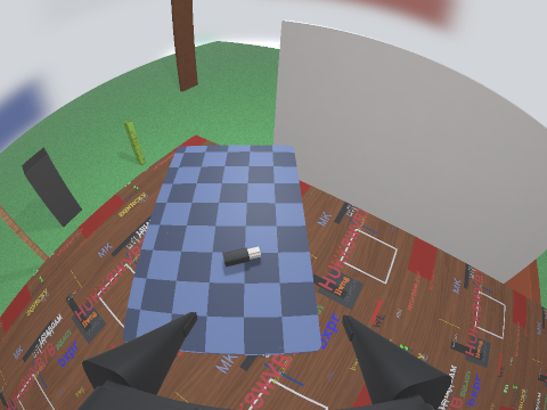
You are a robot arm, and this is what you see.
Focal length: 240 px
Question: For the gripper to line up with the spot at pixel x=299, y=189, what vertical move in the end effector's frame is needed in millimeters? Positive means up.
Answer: 75

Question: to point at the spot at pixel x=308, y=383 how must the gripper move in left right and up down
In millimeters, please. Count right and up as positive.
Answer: 35, -118

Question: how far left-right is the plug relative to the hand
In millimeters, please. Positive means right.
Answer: -43

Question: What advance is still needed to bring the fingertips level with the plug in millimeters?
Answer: 148

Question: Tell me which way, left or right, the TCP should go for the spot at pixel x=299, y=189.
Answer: right

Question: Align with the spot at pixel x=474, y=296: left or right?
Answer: right

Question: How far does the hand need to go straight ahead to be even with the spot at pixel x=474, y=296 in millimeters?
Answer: 126

